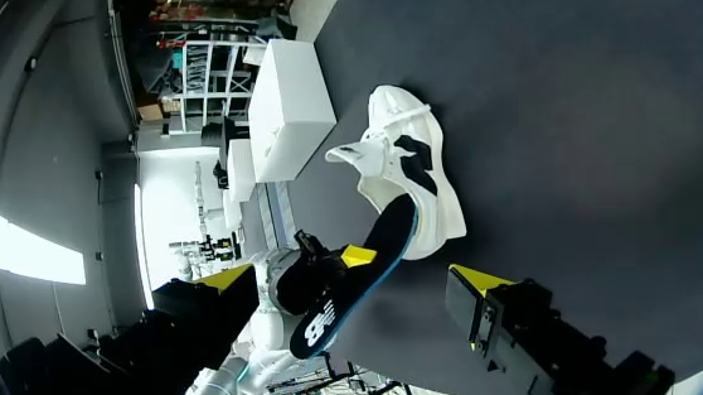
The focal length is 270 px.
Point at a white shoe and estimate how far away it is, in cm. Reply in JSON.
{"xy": [397, 158], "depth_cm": 36.2}
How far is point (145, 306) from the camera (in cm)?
300.5
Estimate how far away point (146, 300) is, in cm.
306.5
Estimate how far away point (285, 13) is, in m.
3.156
